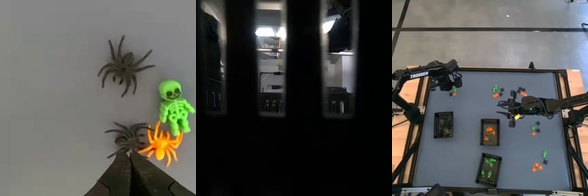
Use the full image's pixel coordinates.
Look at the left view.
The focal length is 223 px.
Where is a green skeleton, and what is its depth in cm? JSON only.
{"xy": [175, 107], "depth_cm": 13.7}
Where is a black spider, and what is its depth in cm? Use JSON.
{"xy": [124, 136], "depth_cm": 15.1}
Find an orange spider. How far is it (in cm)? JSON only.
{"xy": [162, 143], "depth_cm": 15.1}
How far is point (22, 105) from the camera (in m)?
0.146
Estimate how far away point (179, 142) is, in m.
0.151
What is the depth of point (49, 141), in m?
0.154
